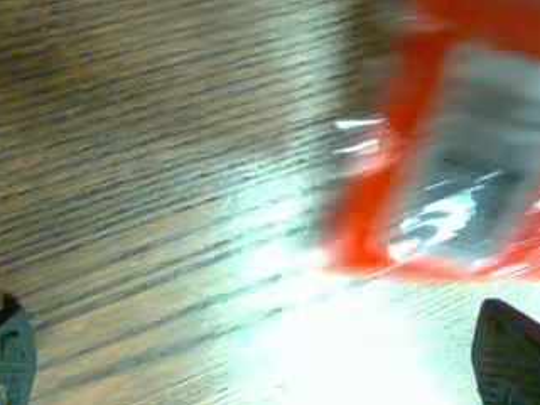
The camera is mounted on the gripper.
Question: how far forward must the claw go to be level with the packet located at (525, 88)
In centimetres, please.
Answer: 4.0

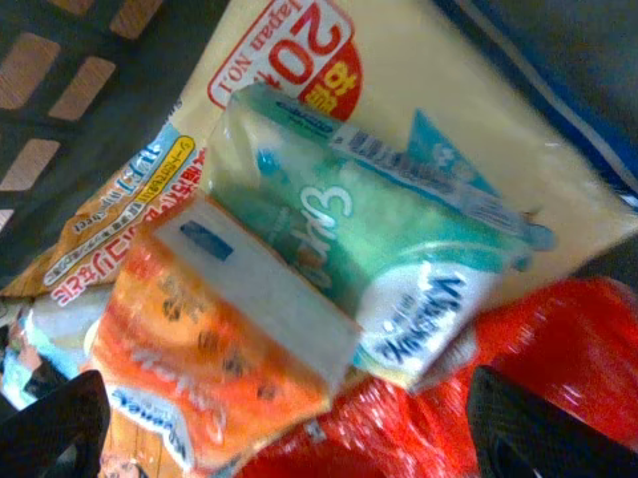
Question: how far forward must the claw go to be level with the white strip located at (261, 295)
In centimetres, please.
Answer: 0.6

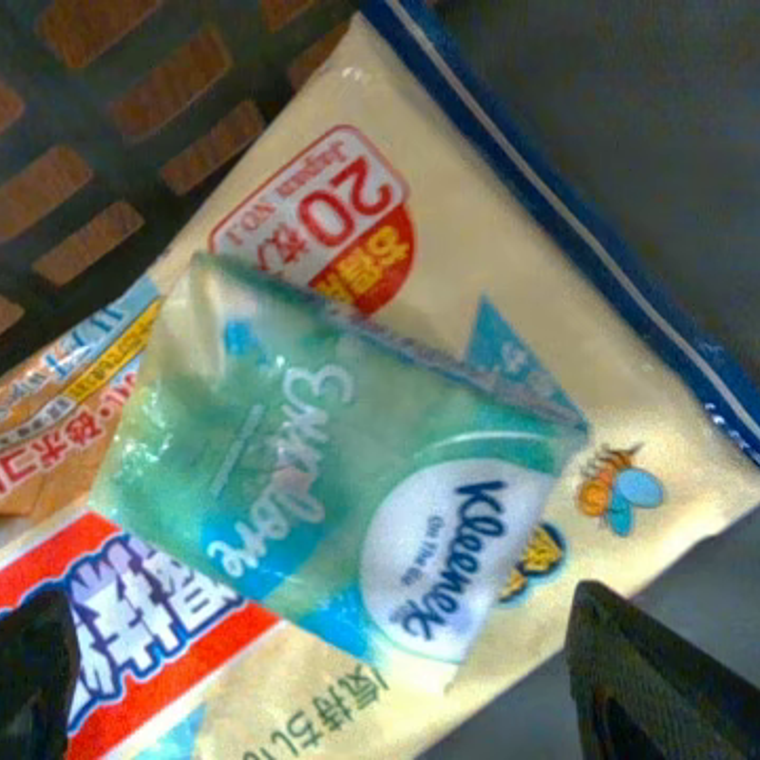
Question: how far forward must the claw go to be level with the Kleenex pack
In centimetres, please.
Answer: 2.1

